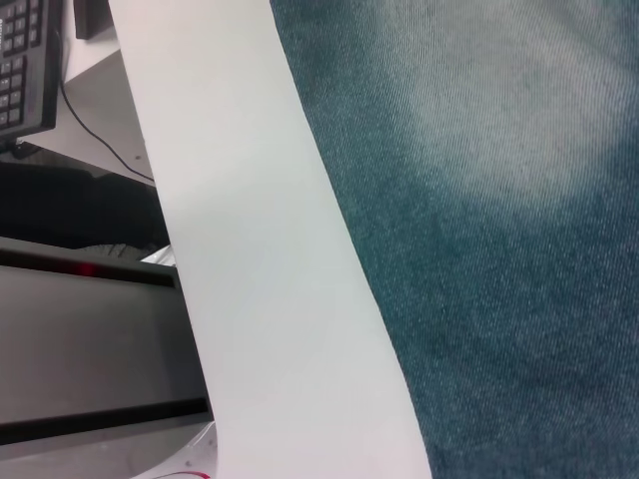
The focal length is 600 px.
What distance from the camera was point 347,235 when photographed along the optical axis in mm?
248

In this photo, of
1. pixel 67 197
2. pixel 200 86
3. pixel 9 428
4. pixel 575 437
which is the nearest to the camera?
pixel 575 437

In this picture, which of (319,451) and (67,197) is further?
(67,197)

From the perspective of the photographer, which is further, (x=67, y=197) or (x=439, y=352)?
(x=67, y=197)

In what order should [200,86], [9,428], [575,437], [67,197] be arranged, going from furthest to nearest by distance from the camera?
[67,197], [9,428], [200,86], [575,437]

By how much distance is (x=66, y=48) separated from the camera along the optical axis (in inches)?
25.46

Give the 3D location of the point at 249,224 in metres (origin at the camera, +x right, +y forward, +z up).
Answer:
(-0.034, 0.271, 0.008)

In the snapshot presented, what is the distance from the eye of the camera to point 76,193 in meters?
1.10

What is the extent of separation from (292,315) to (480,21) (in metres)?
0.14

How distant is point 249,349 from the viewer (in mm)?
261

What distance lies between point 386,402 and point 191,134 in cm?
15.7

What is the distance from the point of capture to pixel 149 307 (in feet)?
2.15

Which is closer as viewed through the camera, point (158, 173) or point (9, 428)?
point (158, 173)

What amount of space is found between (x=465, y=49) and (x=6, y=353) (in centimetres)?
42.5

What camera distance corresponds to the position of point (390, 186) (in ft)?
0.79

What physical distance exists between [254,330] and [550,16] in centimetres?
17.0

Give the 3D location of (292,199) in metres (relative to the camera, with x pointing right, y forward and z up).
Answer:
(-0.015, 0.262, 0.018)

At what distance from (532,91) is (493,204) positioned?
0.142 ft

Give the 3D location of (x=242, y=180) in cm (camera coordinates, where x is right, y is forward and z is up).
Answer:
(-3.8, 27.6, 2.8)

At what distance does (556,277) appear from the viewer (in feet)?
0.69

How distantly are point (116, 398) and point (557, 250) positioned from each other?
18.26 inches

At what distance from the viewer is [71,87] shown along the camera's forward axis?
0.65 m

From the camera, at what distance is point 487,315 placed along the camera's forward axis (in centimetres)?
21.7
